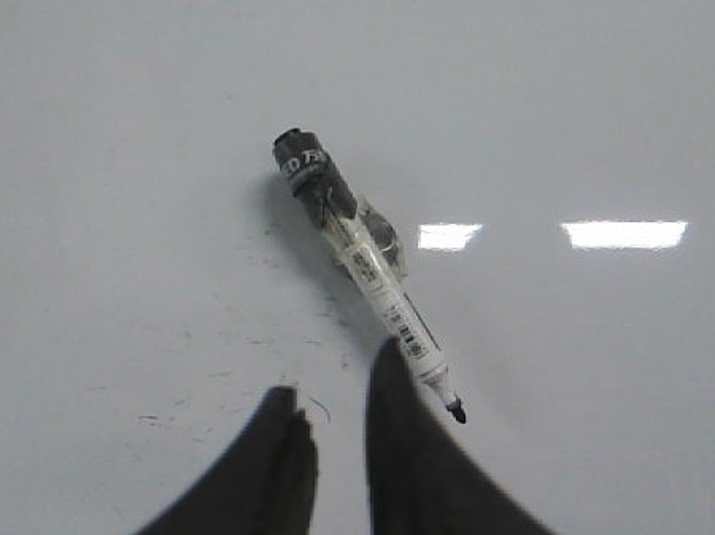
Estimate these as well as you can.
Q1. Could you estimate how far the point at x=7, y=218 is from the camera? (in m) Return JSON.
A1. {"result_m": 0.341}

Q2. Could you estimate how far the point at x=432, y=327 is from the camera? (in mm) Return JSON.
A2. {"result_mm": 338}

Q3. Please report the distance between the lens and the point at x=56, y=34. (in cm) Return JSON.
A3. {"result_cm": 34.3}

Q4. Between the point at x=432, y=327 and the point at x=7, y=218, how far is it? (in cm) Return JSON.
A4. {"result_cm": 19.2}

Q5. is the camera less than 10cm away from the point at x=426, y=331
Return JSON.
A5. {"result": false}

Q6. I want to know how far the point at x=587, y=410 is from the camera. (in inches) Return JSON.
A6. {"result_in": 13.2}

